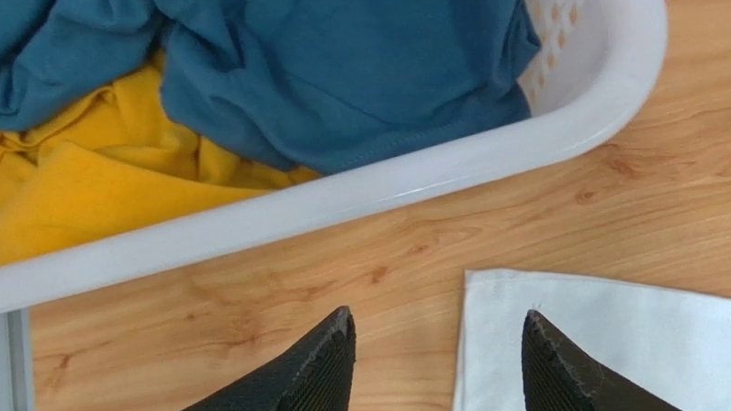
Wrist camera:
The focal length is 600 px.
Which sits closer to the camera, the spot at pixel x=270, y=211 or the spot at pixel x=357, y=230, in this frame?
The spot at pixel x=270, y=211.
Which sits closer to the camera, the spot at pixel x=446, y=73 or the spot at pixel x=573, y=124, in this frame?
The spot at pixel x=573, y=124.
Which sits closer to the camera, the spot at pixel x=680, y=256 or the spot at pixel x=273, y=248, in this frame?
The spot at pixel x=680, y=256.
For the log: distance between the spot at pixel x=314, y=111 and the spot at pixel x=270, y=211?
0.098m.
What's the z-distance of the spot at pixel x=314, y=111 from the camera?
0.259m.
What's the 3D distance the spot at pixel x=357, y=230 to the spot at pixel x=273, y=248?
0.041m.
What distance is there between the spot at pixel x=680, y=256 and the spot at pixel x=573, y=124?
0.119m.
